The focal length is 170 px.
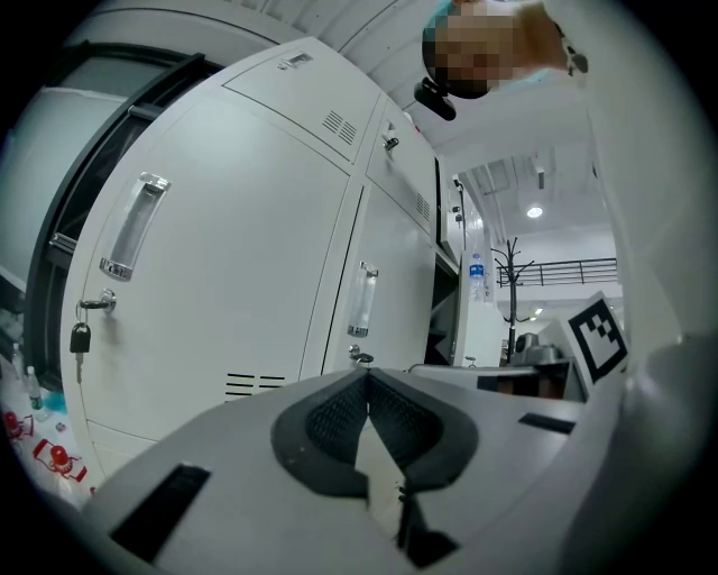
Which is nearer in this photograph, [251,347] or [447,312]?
[251,347]

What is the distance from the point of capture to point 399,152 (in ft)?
1.231

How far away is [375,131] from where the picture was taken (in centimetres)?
31.4

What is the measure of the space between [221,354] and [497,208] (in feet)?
21.314

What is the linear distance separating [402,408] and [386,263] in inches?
10.22

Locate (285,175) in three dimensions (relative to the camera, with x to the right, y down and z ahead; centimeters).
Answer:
(-9.7, -14.4, 18.6)

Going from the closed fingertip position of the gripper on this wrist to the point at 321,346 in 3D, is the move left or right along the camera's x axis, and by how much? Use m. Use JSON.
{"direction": "left", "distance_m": 0.060}

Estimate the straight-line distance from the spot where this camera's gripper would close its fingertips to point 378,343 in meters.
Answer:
0.180

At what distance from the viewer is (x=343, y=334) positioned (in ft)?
0.770

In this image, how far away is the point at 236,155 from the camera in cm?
14.3

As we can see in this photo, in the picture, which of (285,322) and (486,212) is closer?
(285,322)

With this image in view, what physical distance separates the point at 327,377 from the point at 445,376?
3.49 inches

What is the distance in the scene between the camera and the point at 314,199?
214mm

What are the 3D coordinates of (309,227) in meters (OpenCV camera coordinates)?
(-0.067, -0.077, 0.209)

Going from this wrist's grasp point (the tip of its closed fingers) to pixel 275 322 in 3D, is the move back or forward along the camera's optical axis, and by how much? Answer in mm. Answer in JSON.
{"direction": "forward", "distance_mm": 67}

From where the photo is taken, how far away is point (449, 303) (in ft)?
2.221

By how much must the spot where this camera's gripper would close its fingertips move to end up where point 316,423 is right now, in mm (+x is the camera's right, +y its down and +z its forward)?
(-26, 2, -53)

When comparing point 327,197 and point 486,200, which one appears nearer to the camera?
point 327,197

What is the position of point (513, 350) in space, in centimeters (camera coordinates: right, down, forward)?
(117.6, 49.5, 99.7)

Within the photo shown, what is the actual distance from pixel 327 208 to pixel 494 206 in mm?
6203

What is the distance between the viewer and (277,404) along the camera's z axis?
5.9 centimetres

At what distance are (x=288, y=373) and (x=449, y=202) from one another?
640 millimetres

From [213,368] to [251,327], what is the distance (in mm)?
60

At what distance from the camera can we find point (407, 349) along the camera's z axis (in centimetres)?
34.2

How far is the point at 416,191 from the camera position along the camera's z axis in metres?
0.410

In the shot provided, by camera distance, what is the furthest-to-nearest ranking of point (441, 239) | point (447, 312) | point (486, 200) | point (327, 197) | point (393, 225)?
1. point (486, 200)
2. point (447, 312)
3. point (441, 239)
4. point (393, 225)
5. point (327, 197)

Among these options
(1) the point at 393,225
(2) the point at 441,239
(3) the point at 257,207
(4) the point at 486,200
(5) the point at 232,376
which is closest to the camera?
(5) the point at 232,376
